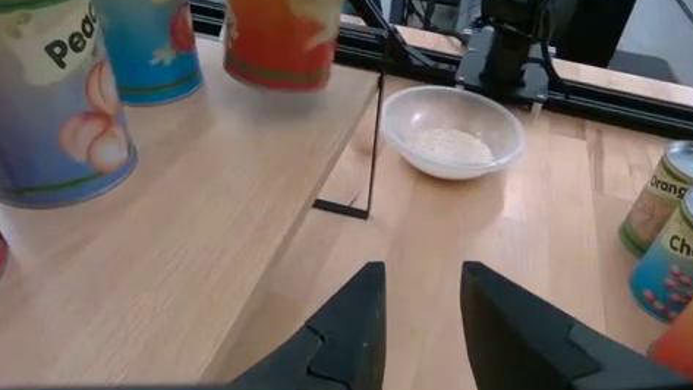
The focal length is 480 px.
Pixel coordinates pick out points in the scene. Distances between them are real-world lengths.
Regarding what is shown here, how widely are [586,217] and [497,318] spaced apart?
0.45 m

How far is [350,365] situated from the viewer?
0.06 m

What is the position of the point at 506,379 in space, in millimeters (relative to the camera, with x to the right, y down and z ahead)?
(26, 30, 76)

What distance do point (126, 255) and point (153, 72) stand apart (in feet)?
0.44

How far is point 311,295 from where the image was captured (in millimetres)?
379

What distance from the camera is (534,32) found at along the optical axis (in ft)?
1.95

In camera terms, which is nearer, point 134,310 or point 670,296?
point 134,310

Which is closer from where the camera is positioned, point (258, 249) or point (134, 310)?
point (134, 310)

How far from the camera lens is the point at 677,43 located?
3.41 meters

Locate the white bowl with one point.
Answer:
(449, 129)

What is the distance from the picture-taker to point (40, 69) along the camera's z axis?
19.6 centimetres

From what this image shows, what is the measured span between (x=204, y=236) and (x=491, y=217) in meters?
0.32

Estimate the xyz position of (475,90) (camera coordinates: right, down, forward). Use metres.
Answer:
(0.175, -0.141, 0.633)

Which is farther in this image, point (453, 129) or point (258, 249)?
point (453, 129)

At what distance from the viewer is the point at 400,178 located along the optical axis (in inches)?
19.74

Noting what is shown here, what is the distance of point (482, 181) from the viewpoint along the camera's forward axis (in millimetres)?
505

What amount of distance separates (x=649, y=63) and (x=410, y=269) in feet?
11.40

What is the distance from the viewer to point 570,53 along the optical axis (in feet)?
7.45
